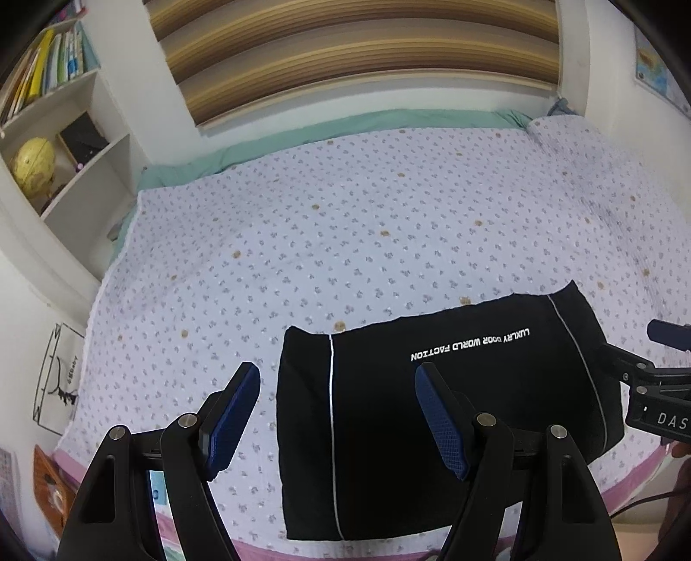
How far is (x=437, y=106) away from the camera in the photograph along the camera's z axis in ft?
2.52

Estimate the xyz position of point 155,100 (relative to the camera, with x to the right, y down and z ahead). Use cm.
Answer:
(-72.9, -75.2, 64.9)

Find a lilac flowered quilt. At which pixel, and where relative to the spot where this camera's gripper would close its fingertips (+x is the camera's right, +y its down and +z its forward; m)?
[367,225], offset (0.055, -0.174, 0.414)

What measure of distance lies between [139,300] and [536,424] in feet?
2.95

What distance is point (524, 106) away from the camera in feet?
2.23

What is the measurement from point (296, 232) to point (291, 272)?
0.11 m

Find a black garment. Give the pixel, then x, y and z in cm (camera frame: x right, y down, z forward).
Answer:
(376, 432), at (4.6, 18.2, 31.3)

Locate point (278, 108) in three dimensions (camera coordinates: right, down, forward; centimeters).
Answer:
(-22.5, -66.0, 78.2)

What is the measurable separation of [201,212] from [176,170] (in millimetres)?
345

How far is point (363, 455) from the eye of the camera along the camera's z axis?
0.986 feet

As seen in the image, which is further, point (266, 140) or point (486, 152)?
point (266, 140)

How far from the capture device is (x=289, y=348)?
40.8 centimetres

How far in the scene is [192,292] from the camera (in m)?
0.55

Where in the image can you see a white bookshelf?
(74, 143)

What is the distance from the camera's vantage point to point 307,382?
374 mm

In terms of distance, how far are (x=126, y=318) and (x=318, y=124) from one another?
844 mm

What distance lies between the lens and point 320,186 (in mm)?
639

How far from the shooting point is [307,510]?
0.27 m

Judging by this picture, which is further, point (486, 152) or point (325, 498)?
point (486, 152)

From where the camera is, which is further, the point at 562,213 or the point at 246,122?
the point at 246,122
